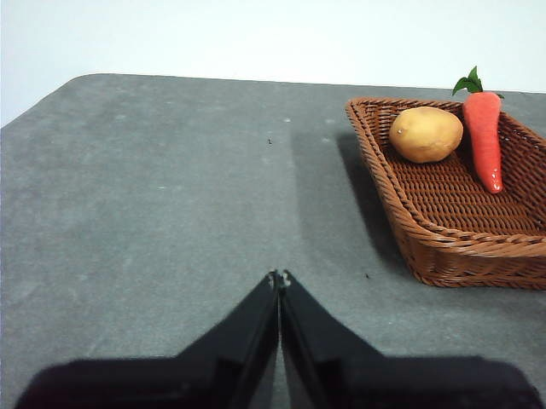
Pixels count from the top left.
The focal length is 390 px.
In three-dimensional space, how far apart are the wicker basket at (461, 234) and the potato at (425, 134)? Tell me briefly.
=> Straight line: 19.5 centimetres.
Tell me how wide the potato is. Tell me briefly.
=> It's about 7.6 centimetres across.
